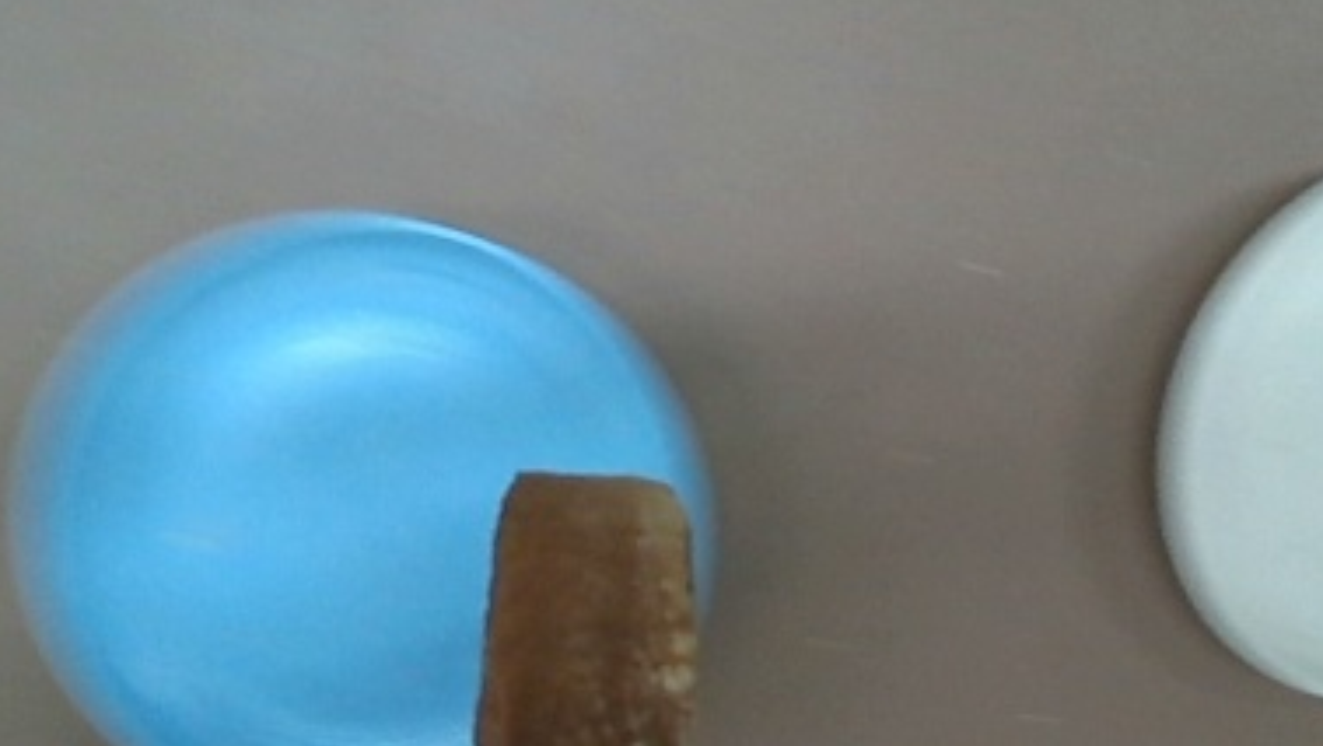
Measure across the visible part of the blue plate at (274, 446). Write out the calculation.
Real size ≈ 20.4 cm
Opposite edges: (108, 736), (573, 285)
Size in the image = √((573 − 108)² + (736 − 285)²) = 648 px
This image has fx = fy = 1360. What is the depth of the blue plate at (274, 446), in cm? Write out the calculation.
Depth = focal length × real size / size in the image = 1360 × 20.4 / 648 = 42.8 cm
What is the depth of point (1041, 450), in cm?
47.4
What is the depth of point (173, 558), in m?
0.426
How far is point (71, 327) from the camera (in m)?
0.413
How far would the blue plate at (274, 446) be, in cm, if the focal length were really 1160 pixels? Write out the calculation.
Depth = focal length × real size / size in the image = 1160 × 20.4 / 648 = 36.5 cm
